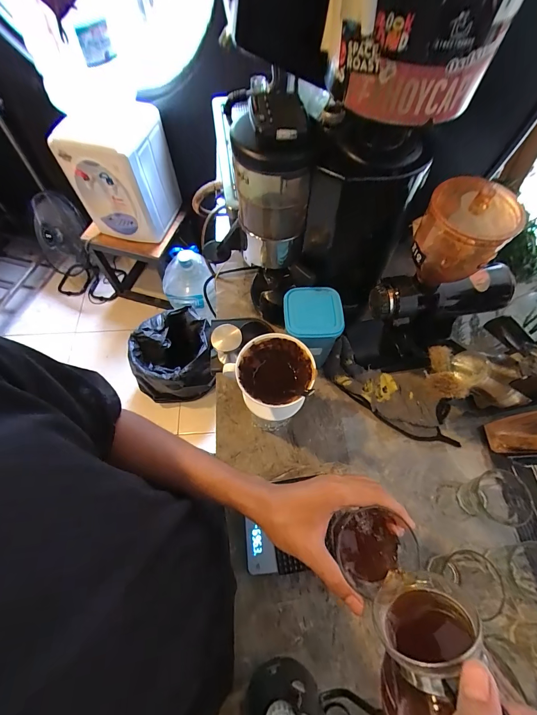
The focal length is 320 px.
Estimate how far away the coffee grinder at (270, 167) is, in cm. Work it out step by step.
Edges: (271, 89), (270, 270)
Real span ≈ 27.5 cm
Apparent span = sqrt((271 - 270)^2 + (270 - 89)^2) = 181 px
Depth = focal length * real span / apparent span = 320 * 27.5 / 181 = 48.6 cm
